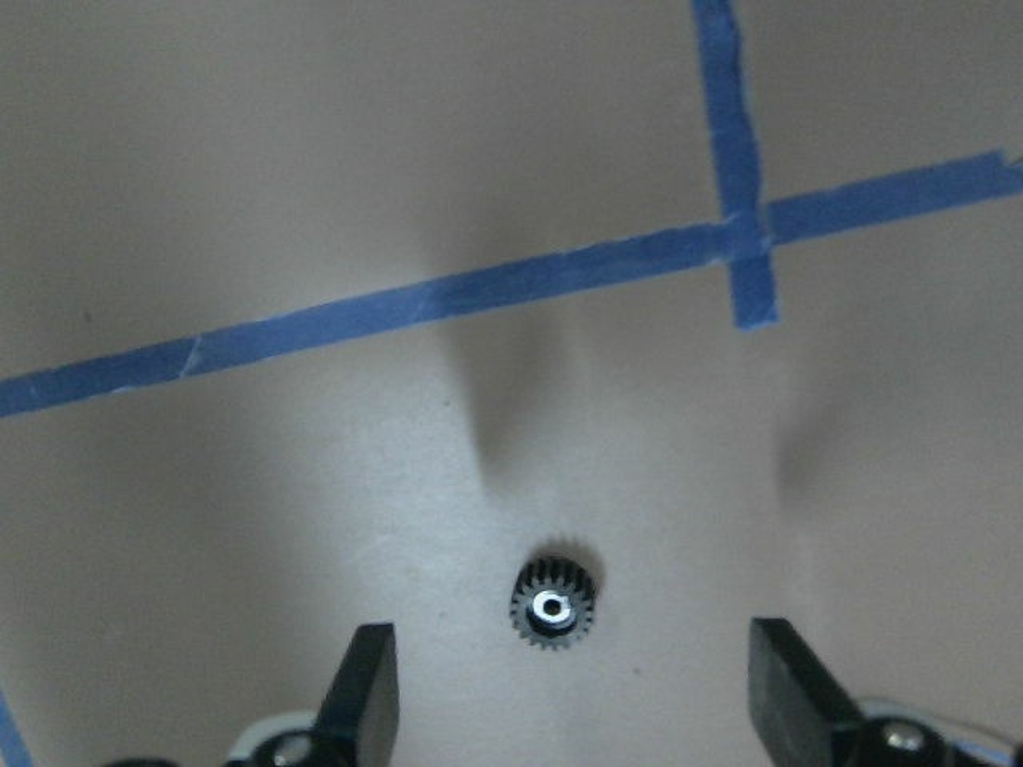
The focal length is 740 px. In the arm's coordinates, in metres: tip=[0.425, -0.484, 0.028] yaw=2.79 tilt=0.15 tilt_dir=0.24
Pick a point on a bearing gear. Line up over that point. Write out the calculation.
Bearing gear: pixel (553, 608)
Spot straight below the gripper: (575, 587)
Offset right in the picture ≈ -0.006 m
Offset up in the picture ≈ -0.007 m
Picture right, in the arm's axes = (cos(yaw), sin(yaw)) = (cos(2.79), sin(2.79)) = (-0.939, 0.344)
Picture up, in the arm's axes = (-sin(yaw), cos(yaw)) = (-0.344, -0.939)
Move = offset right × picture right + offset up × picture up = -0.006 × (-0.939, 0.344) + (-0.007) × (-0.344, -0.939) = (0.008, 0.005) m
Goal = tip + move = (0.425, -0.484) + (0.008, 0.005) = (0.433, -0.479) m
Length of the move = √(0.008² + 0.005²) = 0.009 m
Already lined up (within 0.02 m)? 0.009 < 0.02, so yes
